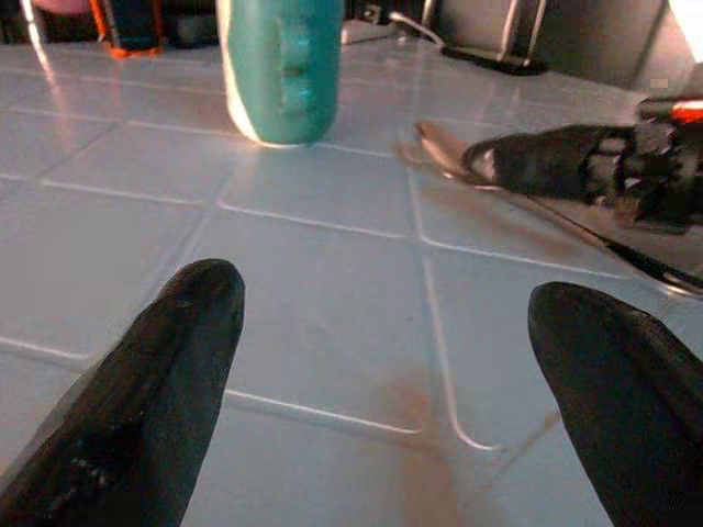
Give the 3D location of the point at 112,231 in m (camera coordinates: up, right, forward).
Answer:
(0.015, -0.114, 0.208)

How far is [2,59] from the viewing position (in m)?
0.466

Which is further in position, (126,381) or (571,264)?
(571,264)

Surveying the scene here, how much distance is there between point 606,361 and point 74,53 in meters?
0.628

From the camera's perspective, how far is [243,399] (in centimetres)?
13.6

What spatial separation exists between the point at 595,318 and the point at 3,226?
0.244 m

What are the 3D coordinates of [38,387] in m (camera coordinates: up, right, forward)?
(-0.038, -0.097, 0.135)

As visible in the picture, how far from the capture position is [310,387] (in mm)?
142

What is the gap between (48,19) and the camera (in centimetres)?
53.5

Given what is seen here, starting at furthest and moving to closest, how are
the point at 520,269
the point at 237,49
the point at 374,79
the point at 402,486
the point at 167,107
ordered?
1. the point at 374,79
2. the point at 167,107
3. the point at 237,49
4. the point at 520,269
5. the point at 402,486

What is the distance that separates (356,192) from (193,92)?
23.5 centimetres

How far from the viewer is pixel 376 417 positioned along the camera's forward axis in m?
0.134

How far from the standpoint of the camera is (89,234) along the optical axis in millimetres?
204

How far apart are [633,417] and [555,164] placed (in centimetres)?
17.6

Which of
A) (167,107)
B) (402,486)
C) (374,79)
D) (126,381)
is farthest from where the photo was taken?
(374,79)

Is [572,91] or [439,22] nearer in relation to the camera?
[572,91]

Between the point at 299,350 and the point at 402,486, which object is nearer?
the point at 402,486

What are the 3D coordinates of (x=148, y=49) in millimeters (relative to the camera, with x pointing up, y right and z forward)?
(252, -245, 525)

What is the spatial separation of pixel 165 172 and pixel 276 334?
154 mm

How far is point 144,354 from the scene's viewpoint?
0.213 ft

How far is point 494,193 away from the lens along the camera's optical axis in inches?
10.53

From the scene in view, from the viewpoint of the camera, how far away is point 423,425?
0.437 ft

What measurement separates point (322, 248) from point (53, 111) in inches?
10.91
